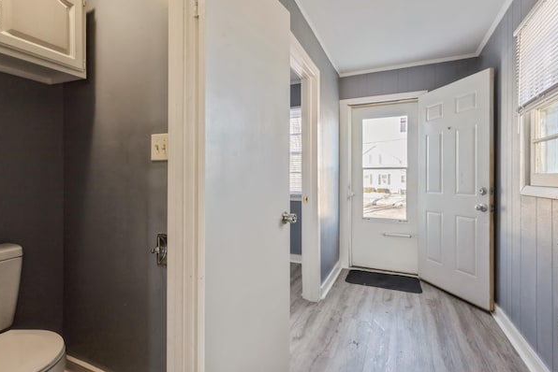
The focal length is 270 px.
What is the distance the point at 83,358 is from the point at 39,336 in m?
0.29

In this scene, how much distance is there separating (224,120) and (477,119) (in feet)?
7.83

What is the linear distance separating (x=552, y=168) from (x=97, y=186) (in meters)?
2.43

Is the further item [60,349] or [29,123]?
[29,123]

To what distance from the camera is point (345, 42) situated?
2548 mm

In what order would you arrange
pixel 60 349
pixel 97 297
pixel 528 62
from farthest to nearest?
pixel 528 62 > pixel 97 297 > pixel 60 349

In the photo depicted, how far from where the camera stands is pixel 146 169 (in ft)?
3.76

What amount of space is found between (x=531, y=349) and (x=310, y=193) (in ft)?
5.68

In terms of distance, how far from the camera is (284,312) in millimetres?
1405

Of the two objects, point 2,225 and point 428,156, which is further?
point 428,156

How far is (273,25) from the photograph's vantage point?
127 cm

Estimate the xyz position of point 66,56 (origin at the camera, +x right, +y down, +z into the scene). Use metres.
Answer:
(-0.95, -0.58, 1.20)

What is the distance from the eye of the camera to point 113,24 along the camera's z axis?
1227mm

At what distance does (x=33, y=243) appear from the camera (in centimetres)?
138

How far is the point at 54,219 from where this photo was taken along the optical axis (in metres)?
1.42

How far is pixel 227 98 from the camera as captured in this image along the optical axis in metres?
0.97

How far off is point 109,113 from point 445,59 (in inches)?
125

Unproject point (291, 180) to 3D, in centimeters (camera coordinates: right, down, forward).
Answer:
(17, -7, 370)

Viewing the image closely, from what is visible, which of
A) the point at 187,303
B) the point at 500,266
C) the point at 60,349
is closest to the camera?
the point at 187,303

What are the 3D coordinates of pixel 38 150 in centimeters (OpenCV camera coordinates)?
(-123, -18, 138)

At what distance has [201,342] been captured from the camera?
35.1 inches

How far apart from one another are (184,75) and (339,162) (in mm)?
2586
